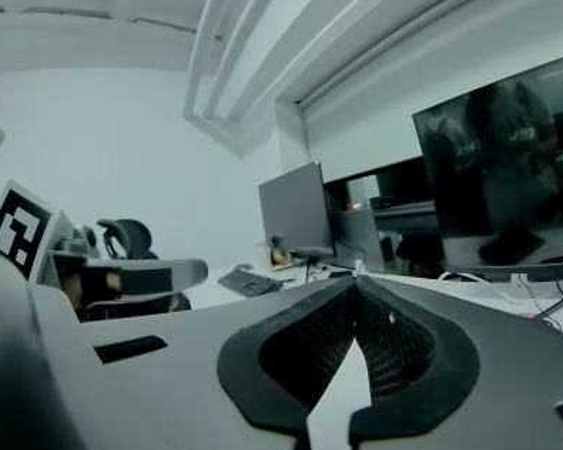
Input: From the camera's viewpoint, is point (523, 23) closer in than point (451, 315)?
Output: no
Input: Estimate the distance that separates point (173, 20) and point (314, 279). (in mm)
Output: 2851 mm
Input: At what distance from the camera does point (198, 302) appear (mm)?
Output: 942 mm
